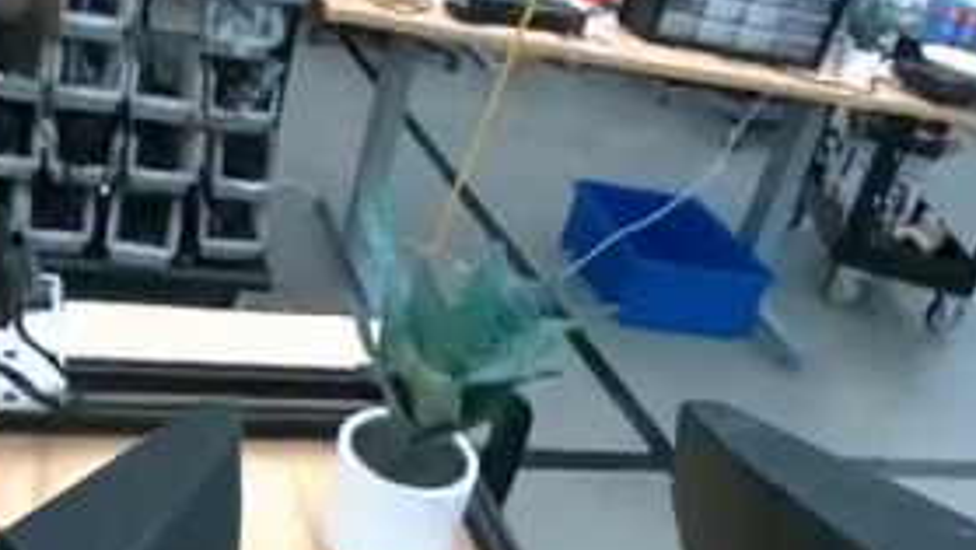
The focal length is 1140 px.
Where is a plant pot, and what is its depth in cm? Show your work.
Position in the image: (390, 523)
Opposite edges: (335, 478), (461, 520)
Size in the image = √((461 - 335)² + (520 - 478)²) = 133 px
Actual size ≈ 8.6 cm
Distance = focal length × actual size / size in the image = 1140 × 8.6 / 133 = 73.7 cm
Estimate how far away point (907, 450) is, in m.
2.748
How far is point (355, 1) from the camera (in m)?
2.454
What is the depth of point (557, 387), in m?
2.697
